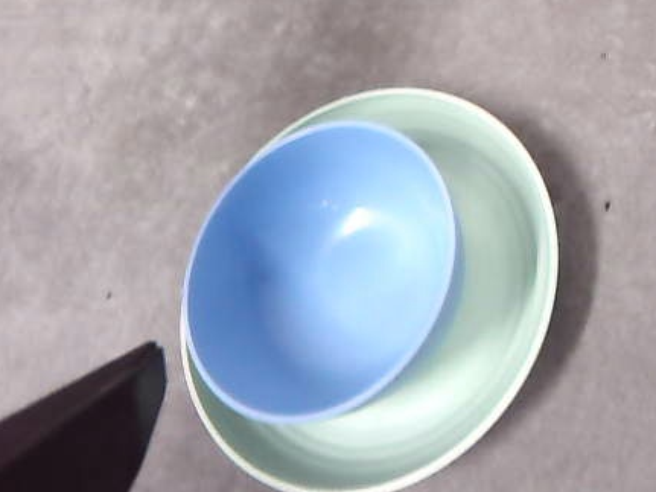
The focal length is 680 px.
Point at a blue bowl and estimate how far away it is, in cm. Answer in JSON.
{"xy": [318, 276], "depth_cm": 35.7}
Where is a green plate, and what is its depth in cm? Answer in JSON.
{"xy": [382, 447], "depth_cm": 31.2}
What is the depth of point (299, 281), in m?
0.357
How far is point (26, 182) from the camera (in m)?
0.502
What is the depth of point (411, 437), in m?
0.307
